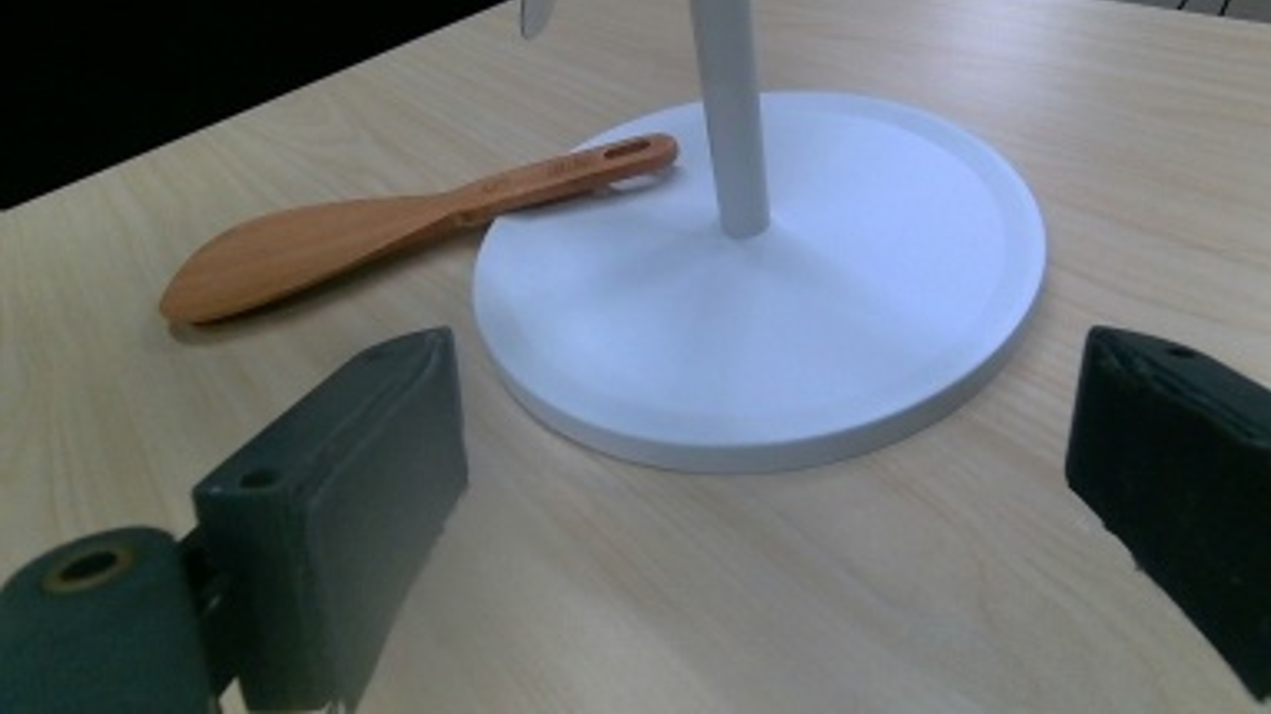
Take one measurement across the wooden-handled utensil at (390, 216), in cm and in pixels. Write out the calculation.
Real span ≈ 18.4 cm
Edges: (162, 295), (583, 150)
Span in pixels = sqrt((583 - 162)^2 + (295 - 150)^2) = 445 px
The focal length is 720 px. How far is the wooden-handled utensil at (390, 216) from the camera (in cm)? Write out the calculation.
Distance from the camera = focal length * real span / span in pixels = 720 * 18.4 / 445 = 29.8 cm
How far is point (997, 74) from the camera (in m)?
0.356
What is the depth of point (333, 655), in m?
0.063
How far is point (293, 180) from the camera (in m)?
0.379
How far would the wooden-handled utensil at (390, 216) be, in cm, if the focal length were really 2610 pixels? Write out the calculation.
Distance from the camera = focal length * real span / span in pixels = 2610 * 18.4 / 445 = 107.9 cm
